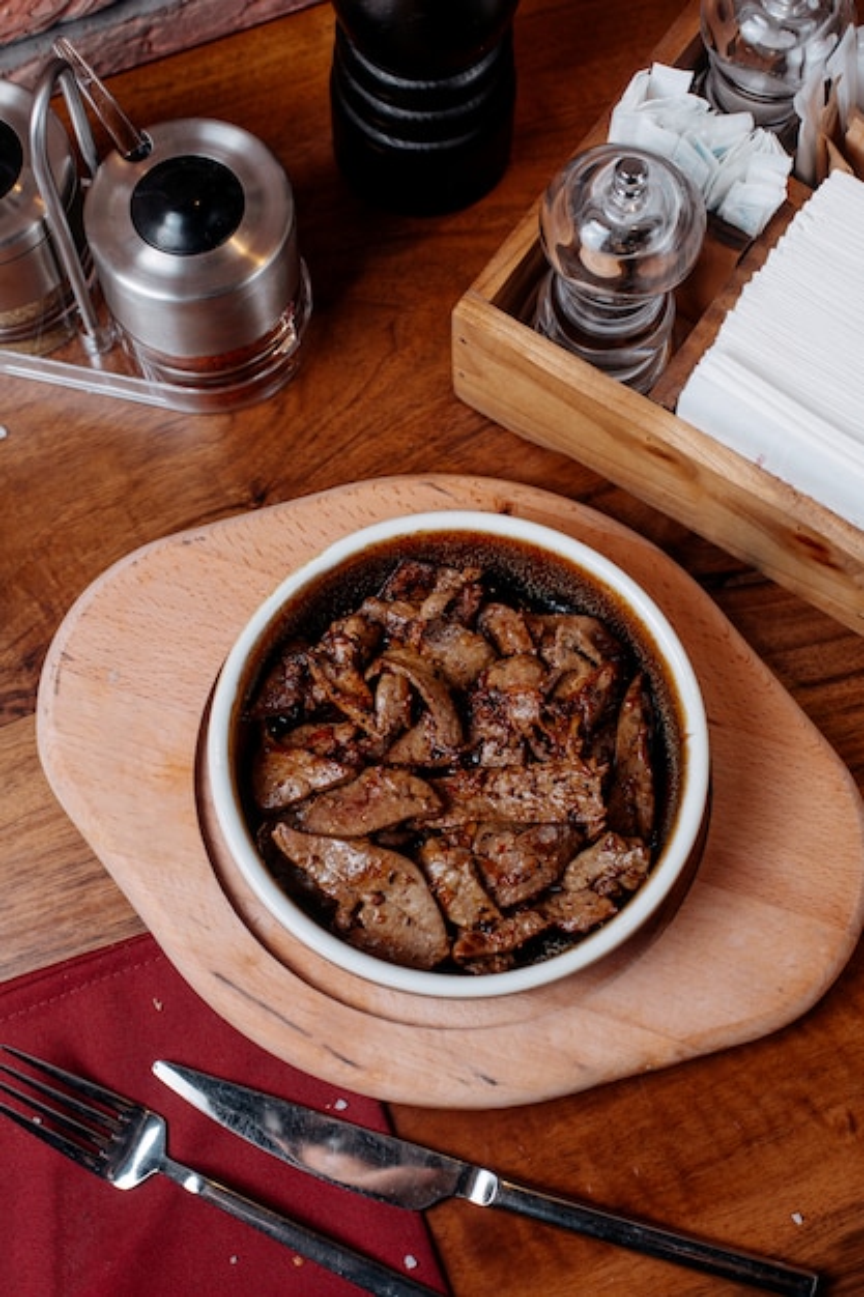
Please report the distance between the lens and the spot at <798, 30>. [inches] Approx. 33.9 inches.
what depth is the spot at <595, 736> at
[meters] Approx. 0.801 meters.
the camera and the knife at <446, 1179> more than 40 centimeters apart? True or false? True.
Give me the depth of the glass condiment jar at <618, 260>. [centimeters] Approx. 82.0 centimeters.
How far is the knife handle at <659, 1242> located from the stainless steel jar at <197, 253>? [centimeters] Approx. 35.8 centimeters.
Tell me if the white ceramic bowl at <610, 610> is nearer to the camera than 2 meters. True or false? True.
